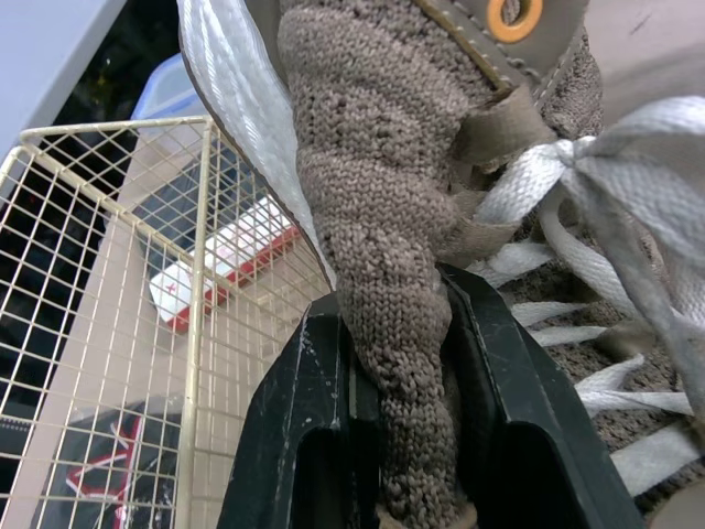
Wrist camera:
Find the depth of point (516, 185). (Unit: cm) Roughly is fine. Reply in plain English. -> That's 8 cm.
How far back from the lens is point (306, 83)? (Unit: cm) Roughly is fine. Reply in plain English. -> Maybe 7 cm.
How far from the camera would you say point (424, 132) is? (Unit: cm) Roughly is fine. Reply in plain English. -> I'd estimate 7 cm.
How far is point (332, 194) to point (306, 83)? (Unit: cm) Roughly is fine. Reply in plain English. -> Close to 2 cm.
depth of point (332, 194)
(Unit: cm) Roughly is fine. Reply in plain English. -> Maybe 6 cm.
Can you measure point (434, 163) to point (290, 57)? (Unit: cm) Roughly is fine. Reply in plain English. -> 3 cm
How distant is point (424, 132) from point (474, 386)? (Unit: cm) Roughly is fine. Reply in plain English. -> Looks like 4 cm.
